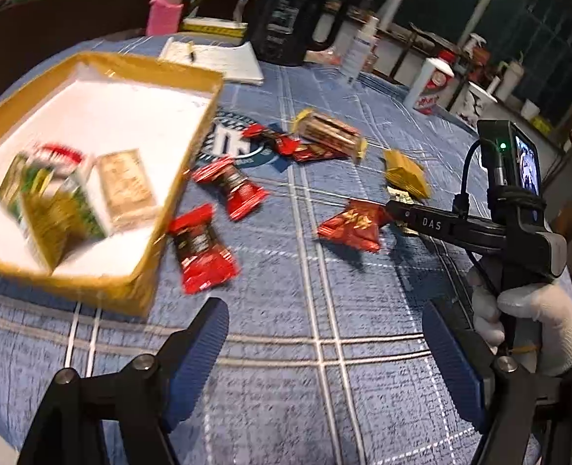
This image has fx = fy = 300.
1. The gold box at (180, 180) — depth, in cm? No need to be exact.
Somewhere near 20 cm.
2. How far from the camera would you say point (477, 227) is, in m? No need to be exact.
It's roughly 0.17 m from the lens.
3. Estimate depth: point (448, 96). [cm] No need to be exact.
136 cm or so.
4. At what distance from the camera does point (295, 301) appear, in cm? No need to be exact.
It's about 20 cm away.
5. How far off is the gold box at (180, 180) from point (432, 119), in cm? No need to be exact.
It comes to 66 cm.
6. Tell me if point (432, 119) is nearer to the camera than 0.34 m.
No
